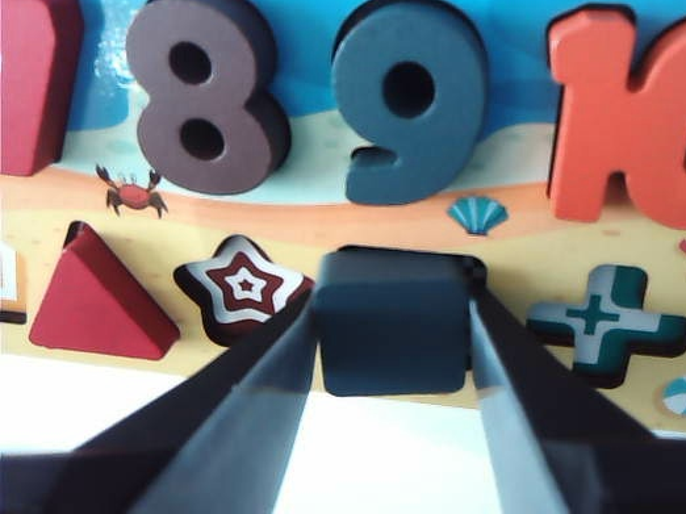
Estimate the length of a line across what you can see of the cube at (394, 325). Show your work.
Physical span ≈ 3.0 cm
Edge pixels: (389, 395), (401, 251)
Span in pixels = √((401 − 389)² + (395 − 251)²) = 144 px
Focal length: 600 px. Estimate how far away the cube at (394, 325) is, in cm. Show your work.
Depth = focal length × physical span ÷ span in pixels = 600 × 3.0 ÷ 144 = 12.5 cm
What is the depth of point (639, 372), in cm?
14.5
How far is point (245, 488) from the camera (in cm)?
8.1
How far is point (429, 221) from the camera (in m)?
0.132
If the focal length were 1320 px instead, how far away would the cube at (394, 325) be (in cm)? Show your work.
Depth = focal length × physical span ÷ span in pixels = 1320 × 3.0 ÷ 144 = 27.5 cm
